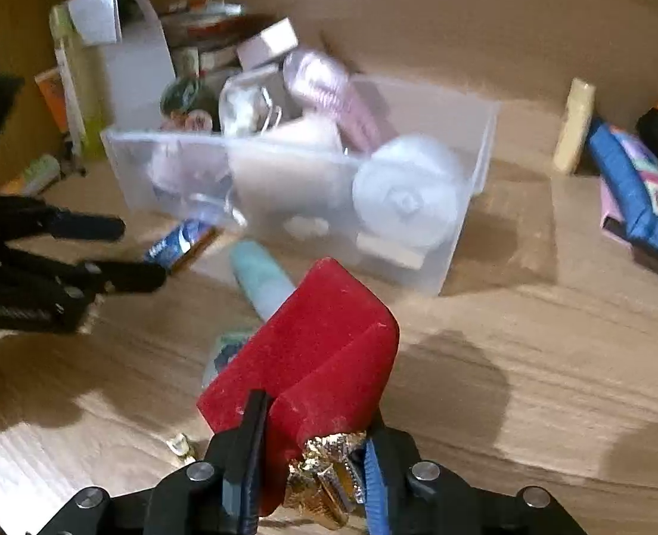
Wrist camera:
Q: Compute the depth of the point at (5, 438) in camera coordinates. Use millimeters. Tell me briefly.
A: Approximately 129 millimeters.
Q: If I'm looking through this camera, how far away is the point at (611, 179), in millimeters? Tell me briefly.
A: 239 millimeters, roughly.
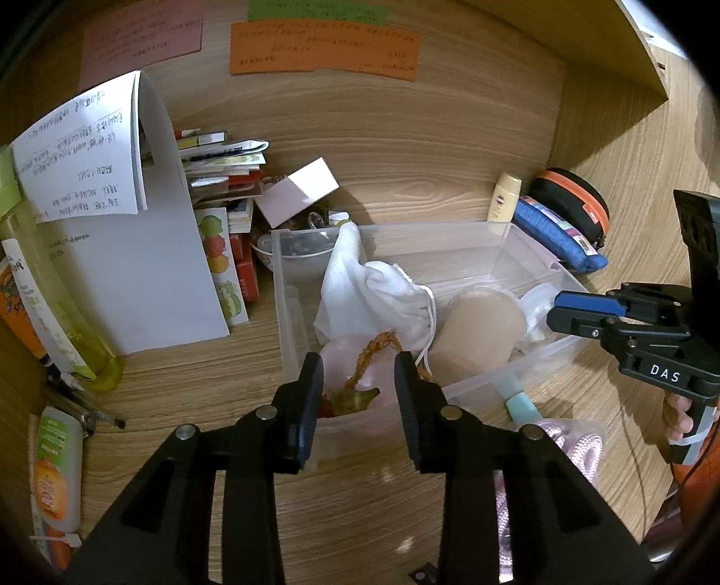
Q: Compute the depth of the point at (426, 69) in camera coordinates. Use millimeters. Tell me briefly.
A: Approximately 247 millimeters.
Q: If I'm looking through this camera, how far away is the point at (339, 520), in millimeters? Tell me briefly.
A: 123 millimeters, roughly.
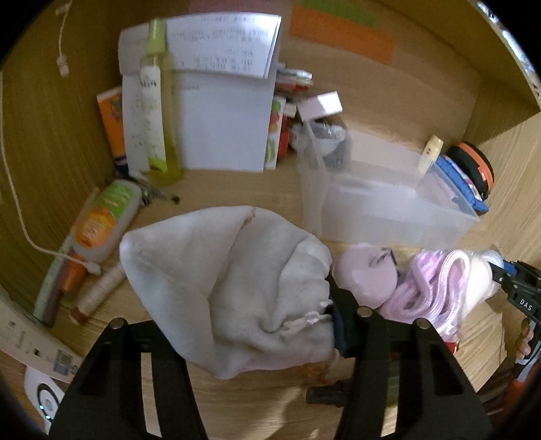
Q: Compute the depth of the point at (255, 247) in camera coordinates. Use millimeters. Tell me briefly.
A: Approximately 92 millimeters.
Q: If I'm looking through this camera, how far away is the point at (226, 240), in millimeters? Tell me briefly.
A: 78 millimeters, roughly.
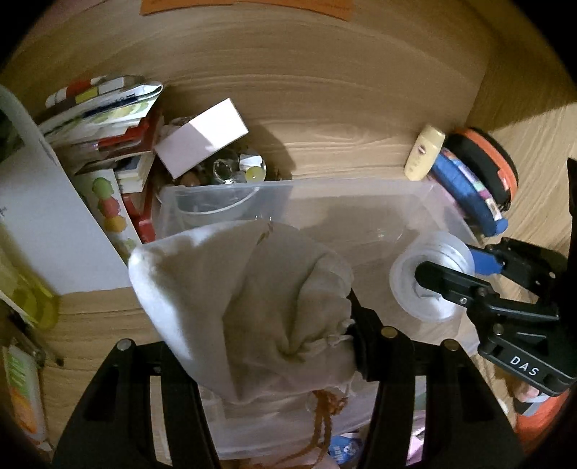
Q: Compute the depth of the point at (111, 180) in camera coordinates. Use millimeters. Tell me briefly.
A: Approximately 110 millimeters.
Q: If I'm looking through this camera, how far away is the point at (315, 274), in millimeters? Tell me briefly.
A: 96 millimeters, roughly.
